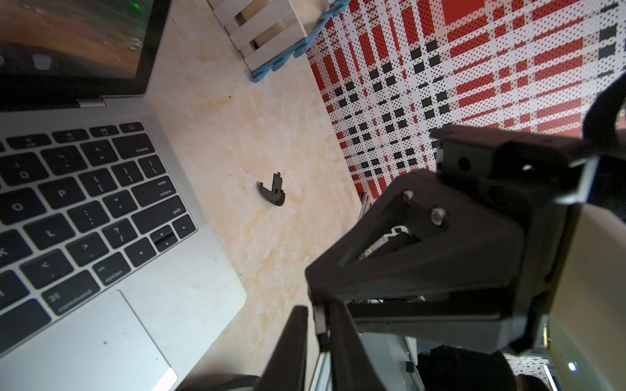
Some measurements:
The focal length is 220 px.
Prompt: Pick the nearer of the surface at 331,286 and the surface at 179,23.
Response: the surface at 331,286

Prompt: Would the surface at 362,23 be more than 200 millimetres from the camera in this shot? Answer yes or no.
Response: yes

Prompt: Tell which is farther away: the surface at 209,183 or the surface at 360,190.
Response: the surface at 360,190

